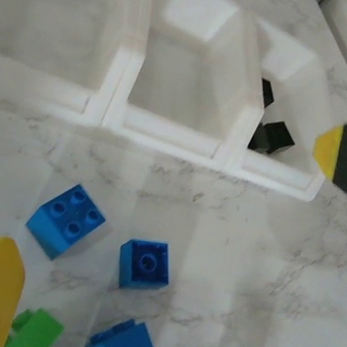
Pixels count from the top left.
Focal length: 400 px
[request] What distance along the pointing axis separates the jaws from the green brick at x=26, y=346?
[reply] About 6.2 cm.
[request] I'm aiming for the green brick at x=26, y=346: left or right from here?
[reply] Left, judging by the image.
